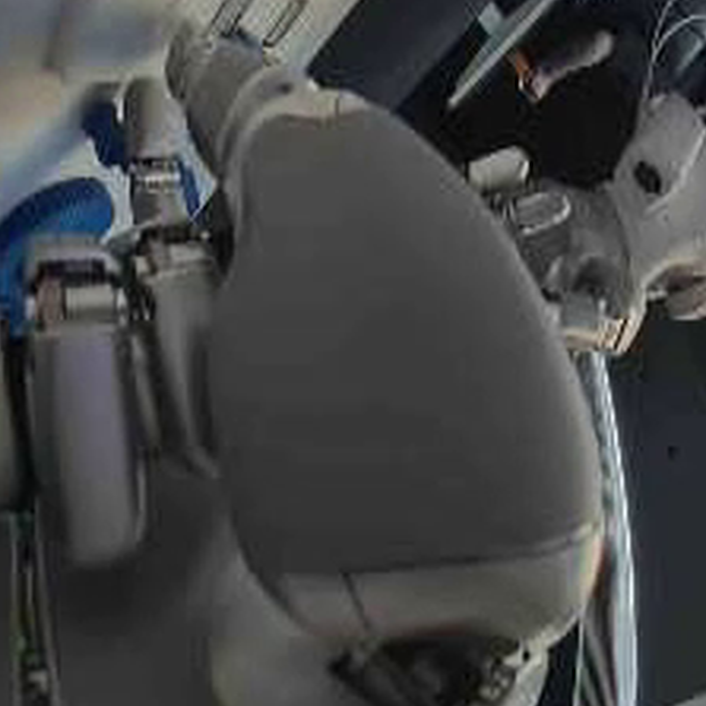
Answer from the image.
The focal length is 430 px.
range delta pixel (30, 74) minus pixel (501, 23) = -119 cm
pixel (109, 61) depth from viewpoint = 9 cm
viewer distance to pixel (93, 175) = 15 cm
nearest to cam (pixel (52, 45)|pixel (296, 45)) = pixel (52, 45)
